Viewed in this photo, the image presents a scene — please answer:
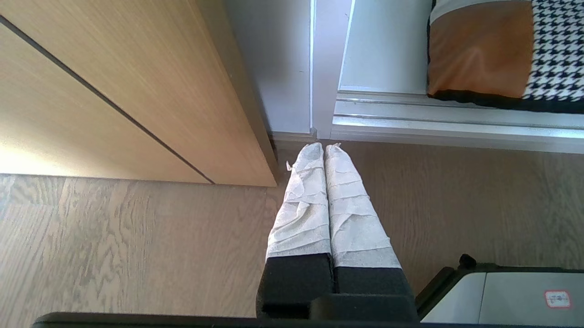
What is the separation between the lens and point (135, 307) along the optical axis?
64.3 centimetres

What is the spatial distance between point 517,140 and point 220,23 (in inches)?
28.85

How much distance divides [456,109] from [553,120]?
0.212 metres

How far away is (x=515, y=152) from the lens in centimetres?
72.0

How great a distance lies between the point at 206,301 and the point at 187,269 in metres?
0.082

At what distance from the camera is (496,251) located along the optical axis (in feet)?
2.146

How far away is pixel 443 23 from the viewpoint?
611 mm

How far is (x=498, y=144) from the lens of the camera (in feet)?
2.325

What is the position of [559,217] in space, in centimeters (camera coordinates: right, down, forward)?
(60.4, 11.5, 67.1)

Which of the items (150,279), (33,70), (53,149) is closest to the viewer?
(33,70)

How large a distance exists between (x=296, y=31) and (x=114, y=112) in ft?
0.810

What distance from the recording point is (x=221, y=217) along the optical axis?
0.693 m

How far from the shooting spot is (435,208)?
68.8cm

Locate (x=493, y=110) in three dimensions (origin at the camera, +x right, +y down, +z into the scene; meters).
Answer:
(0.464, -0.130, 0.684)

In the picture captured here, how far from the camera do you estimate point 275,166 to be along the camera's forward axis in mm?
624

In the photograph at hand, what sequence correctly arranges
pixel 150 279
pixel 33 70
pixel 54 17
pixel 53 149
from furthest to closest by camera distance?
pixel 150 279 > pixel 53 149 > pixel 33 70 > pixel 54 17

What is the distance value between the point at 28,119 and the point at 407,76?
71.8 cm

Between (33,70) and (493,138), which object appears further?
(493,138)

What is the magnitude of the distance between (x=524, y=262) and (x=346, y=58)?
614mm

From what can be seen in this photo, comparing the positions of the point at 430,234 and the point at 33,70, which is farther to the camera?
the point at 430,234

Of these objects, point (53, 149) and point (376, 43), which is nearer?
point (53, 149)

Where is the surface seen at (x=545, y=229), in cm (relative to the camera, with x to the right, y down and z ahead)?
(56.7, 14.3, 66.4)

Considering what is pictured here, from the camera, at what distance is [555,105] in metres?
0.578
